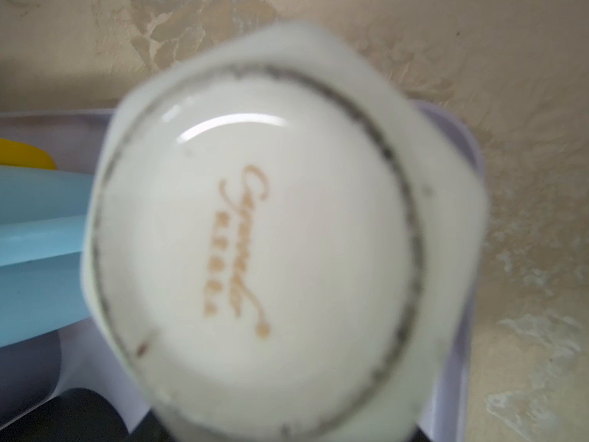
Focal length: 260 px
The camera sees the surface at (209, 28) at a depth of 6 inches.
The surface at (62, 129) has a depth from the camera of 7 inches.
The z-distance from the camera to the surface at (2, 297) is 4 inches.
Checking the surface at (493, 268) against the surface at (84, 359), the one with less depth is the surface at (493, 268).
